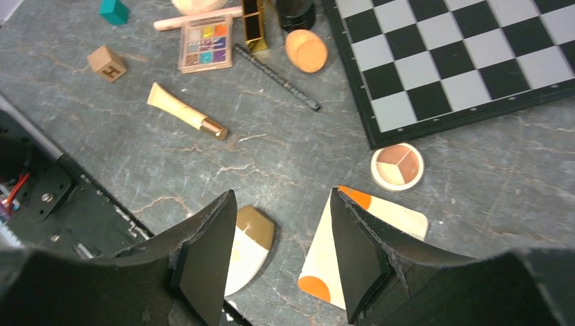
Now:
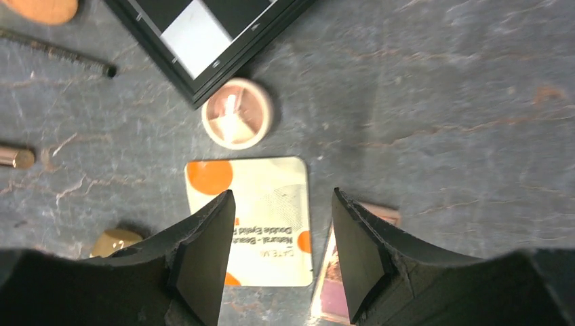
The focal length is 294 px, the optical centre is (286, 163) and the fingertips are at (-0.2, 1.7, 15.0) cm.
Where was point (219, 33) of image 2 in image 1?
[410, 114]
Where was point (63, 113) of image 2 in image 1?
[265, 119]
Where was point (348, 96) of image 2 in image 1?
[477, 188]
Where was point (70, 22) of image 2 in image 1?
[307, 74]
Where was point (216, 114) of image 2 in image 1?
[383, 159]
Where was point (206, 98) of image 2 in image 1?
[382, 147]
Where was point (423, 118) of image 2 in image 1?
[531, 225]
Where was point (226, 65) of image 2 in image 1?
[406, 133]
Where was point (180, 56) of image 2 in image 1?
[377, 117]
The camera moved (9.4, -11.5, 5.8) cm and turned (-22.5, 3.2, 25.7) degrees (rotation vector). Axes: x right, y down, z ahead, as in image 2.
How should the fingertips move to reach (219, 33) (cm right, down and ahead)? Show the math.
In image 1: (410, 114)
Lens distortion: small
Corrected for the turn = (410, 114) rotated by (22.5, -3.2, -25.7) degrees = (346, -73)
Parallax in x = 346 - 219 = 127 px
Pixels from centre = 346 - 286 = 60 px
Depth = (focal length * move right - pixels from centre * move ahead) / parallax = (294 * 9.4 - 60 * 5.8) / 127 = (2763.6 - 348) / 127 = 2415.6 / 127 = 19.0 cm
Right of the camera = (x - centre x) * depth / focal length = (219 - 286) * 19.0 / 294 = -4.3 cm
Down from the camera = (y - centre y) * depth / focal length = (33 - 163) * 19.0 / 294 = -8.4 cm
From the fingertips = (right, down, depth) - fingertips = (-4.3, -8.4, 19.0) - (-0.2, 1.7, 15.0) = (-4.1, -10.1, 4.0) cm
Between the fingers? no
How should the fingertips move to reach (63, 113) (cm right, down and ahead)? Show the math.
In image 1: (265, 119)
Lens distortion: small
Corrected for the turn = (265, 119) rotated by (22.5, -3.2, -25.7) degrees = (197, 11)
Parallax in x = 197 - 63 = 134 px
Pixels from centre = 197 - 286 = -89 px
Depth = (focal length * move right - pixels from centre * move ahead) / parallax = (294 * 9.4 - (-89) * 5.8) / 134 = (2763.6 - (-516.2)) / 134 = 3279.8 / 134 = 24.5 cm
Right of the camera ~ -18.8 cm
Down from the camera ~ -4.2 cm
From the fingertips = (right, down, depth) - fingertips = (-18.8, -4.2, 24.5) - (-0.2, 1.7, 15.0) = (-18.6, -5.9, 9.5) cm
Between the fingers? no
